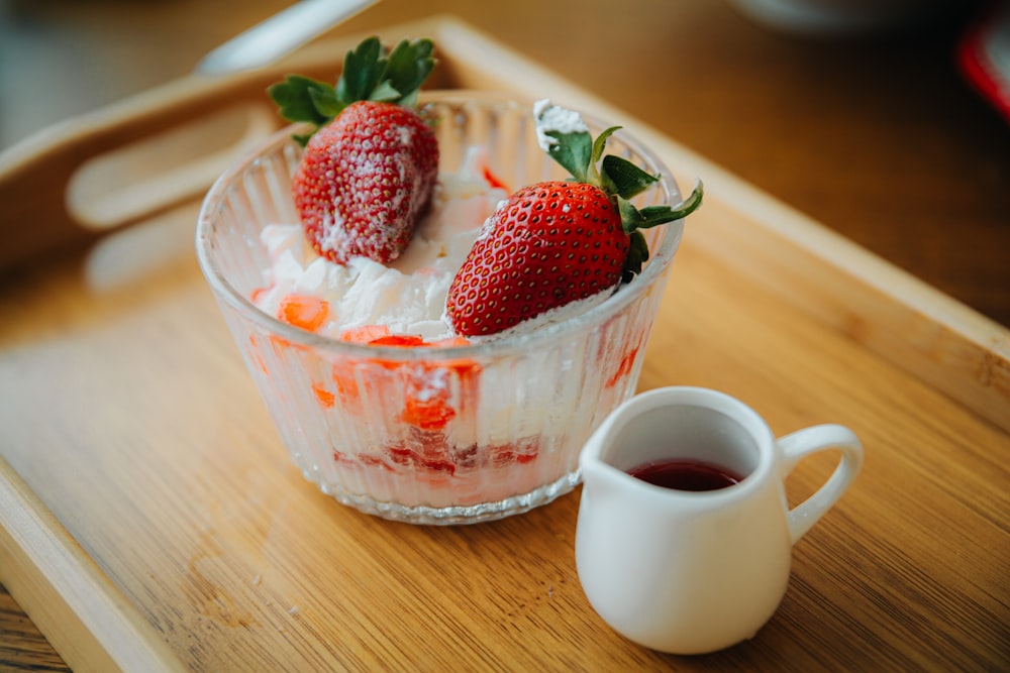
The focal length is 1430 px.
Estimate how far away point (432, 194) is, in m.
0.33
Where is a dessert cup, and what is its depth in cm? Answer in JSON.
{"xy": [434, 394], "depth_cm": 28.4}
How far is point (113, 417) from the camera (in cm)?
34.9
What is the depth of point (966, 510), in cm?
31.6
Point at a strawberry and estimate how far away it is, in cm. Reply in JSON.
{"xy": [559, 234], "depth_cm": 28.7}
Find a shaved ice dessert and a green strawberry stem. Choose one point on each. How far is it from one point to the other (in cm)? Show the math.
Shaved ice dessert: pixel (439, 291), depth ≈ 30.9 cm
Green strawberry stem: pixel (613, 184), depth ≈ 29.9 cm
Difference across the image ≈ 4.3 cm
Depth difference = 30.9 - 29.9 = 1.0 cm
Total distance = √(difference across the image² + depth difference²) = √(4.3² + 1.0²) = 4.4 cm
